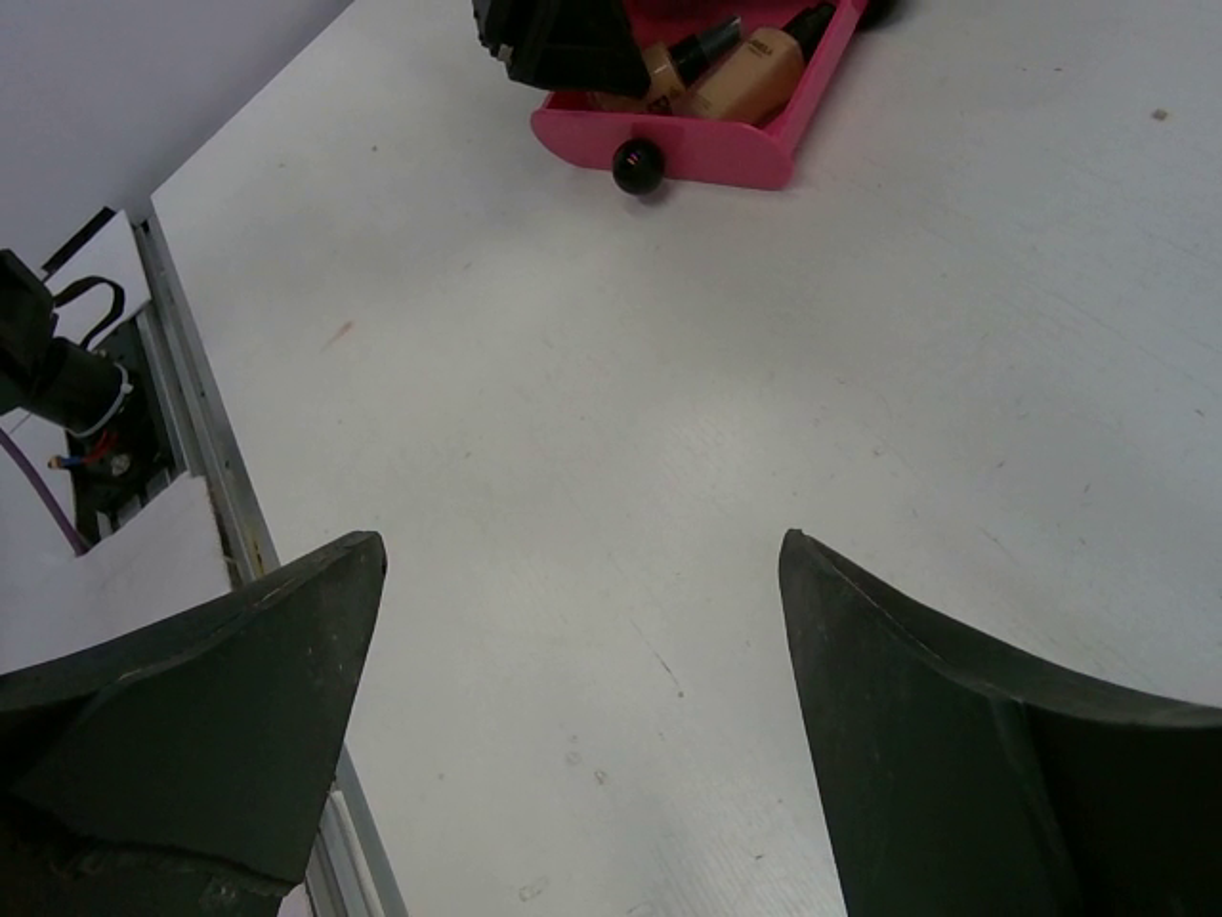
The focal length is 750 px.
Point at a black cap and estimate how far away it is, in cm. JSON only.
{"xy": [808, 27], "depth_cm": 39.4}
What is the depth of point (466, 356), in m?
0.46
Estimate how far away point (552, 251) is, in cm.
46.2
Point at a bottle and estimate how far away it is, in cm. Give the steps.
Pixel: (676, 65)
Edges: (654, 46), (689, 87)
Apparent size = √((689 - 654)² + (87 - 46)²) = 54 px
Actual size ≈ 3.1 cm
Distance = focal length × actual size / apparent size = 750 × 3.1 / 54 = 43.1 cm
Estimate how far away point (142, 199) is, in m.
0.79
